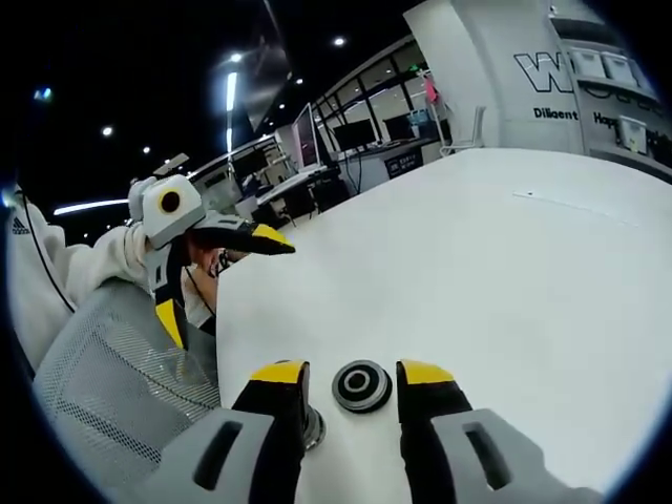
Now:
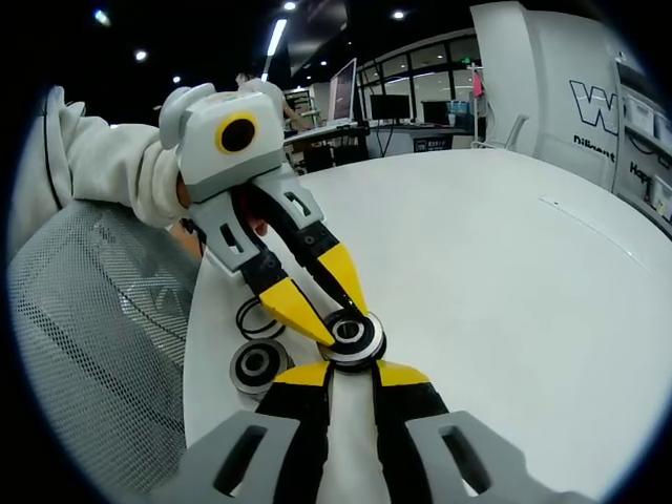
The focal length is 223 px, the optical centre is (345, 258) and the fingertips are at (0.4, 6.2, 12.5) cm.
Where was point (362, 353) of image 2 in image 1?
[371, 396]
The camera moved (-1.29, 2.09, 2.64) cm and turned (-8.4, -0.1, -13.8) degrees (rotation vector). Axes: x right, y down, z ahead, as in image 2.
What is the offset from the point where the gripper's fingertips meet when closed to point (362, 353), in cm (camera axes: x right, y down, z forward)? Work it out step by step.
Match in image 1: (371, 396)
Lens distortion: too large to triangulate
Depth: about 11.6 cm
Right of the camera: about 0.9 cm
Down from the camera: about 5.3 cm
Offset = (right, down, depth) - fingertips = (0.9, 5.3, 11.6) - (0.4, 6.2, 12.5) = (0.5, -0.9, -0.9) cm
Is that point where the fingertips would close? yes
